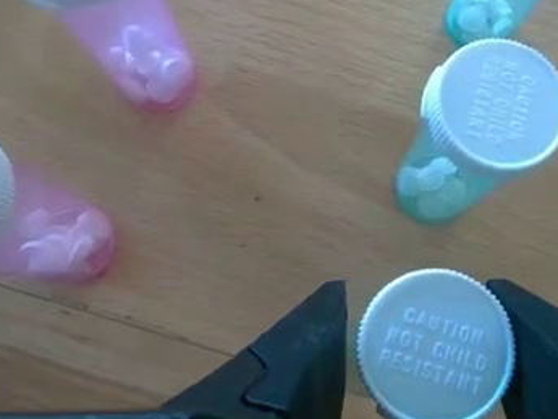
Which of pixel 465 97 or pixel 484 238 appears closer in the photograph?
pixel 465 97

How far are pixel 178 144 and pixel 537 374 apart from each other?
0.117 meters

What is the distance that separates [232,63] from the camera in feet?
0.538

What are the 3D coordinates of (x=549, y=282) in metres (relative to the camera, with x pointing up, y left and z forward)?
(-0.022, -0.079, 0.143)

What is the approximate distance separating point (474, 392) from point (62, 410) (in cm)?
26.9

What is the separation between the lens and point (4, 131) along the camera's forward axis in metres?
0.164

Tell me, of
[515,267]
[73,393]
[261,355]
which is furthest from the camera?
[73,393]

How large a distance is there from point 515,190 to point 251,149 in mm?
80

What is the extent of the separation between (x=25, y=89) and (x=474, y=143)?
0.134 meters

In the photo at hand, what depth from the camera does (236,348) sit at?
14.7 cm

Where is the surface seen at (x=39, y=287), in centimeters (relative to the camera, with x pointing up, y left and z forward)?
(-2.1, 6.3, 15.4)

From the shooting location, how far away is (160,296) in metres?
0.151

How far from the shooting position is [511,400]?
8.6 cm

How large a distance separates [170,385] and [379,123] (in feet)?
0.659

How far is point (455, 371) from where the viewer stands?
79 mm

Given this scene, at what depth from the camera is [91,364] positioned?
0.298 m

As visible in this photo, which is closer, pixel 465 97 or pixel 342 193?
pixel 465 97

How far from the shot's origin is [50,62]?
16.8 cm

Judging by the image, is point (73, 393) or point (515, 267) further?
point (73, 393)

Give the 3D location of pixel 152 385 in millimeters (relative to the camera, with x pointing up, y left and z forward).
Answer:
(-94, 65, 293)

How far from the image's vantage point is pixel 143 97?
0.158m

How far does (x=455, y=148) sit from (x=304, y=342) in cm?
4.3

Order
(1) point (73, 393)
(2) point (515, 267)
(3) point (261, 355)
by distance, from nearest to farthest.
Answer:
(3) point (261, 355)
(2) point (515, 267)
(1) point (73, 393)
